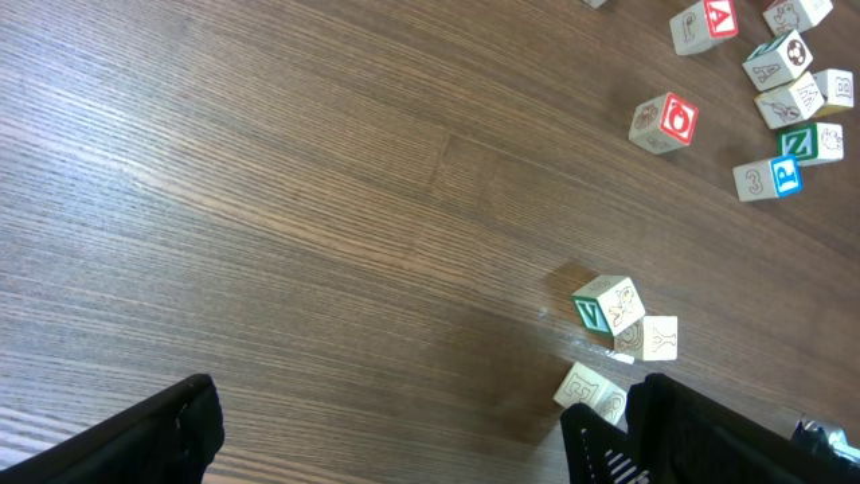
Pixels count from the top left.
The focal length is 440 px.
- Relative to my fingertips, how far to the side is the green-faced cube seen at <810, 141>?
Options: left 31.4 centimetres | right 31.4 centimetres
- right 31.4 centimetres
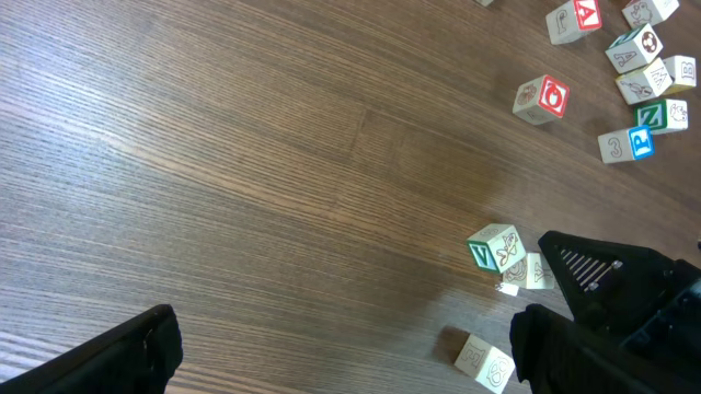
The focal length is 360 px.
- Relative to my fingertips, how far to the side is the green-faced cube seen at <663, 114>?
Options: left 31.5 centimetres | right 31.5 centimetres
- right 31.5 centimetres
